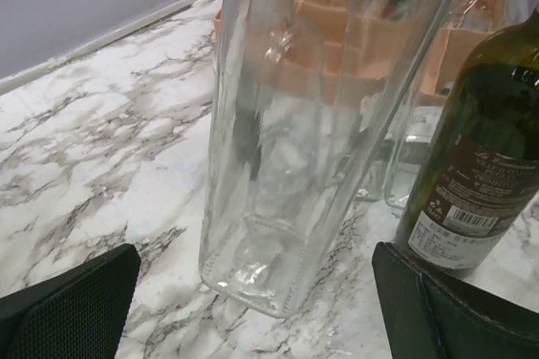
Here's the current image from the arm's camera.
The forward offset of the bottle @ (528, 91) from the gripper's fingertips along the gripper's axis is 3.6 in.
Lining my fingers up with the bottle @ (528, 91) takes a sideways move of 5.3 in to the right.
